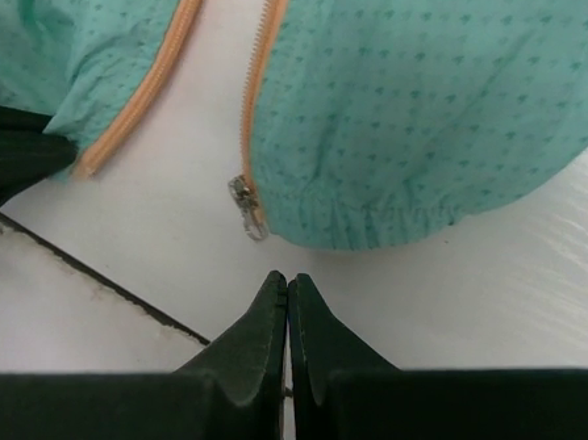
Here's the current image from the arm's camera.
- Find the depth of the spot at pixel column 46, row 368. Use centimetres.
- It's roughly 25.7 centimetres from the lens.
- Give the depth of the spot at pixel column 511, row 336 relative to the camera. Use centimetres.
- Roughly 17.2 centimetres from the viewpoint.
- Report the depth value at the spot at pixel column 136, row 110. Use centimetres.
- 20.5 centimetres, roughly.
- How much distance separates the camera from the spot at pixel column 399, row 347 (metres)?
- Roughly 0.188 metres from the viewpoint.
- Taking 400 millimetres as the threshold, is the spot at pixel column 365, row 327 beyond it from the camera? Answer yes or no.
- no
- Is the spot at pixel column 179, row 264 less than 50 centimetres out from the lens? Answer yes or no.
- yes
